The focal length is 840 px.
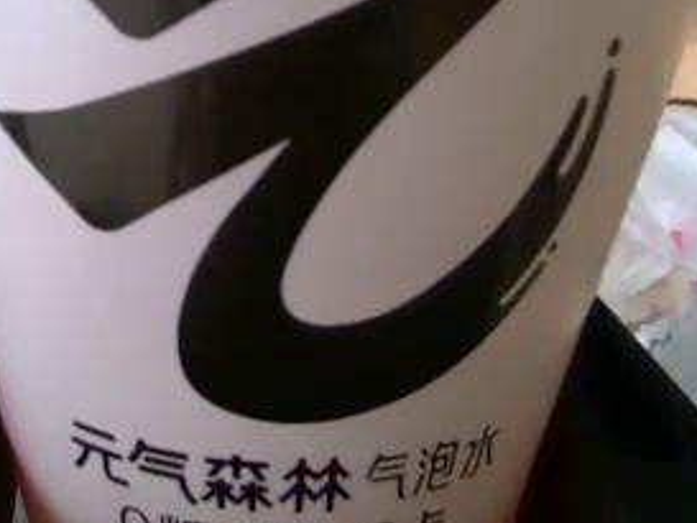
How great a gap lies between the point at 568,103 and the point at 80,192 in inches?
1.38

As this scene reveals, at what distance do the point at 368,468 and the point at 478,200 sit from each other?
0.026 m

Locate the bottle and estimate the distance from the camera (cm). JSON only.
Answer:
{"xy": [297, 172], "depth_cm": 5.8}

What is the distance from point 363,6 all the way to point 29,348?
39 mm

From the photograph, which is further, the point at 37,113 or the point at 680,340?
the point at 680,340

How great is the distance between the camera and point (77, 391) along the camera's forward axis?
2.66 inches

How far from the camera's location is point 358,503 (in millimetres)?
75

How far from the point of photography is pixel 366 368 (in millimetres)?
67

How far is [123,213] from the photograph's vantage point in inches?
2.29

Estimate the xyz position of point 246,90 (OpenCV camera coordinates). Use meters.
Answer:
(-0.007, -0.011, 0.054)

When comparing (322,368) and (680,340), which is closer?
(322,368)

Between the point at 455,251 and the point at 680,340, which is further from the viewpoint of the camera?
the point at 680,340

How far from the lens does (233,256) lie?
0.060 metres

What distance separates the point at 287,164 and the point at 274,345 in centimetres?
1.5

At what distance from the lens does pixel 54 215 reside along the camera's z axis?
5.9 cm

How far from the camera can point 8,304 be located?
0.218ft

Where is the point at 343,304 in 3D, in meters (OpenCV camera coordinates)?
(-0.001, 0.003, 0.064)

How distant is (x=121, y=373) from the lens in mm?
66
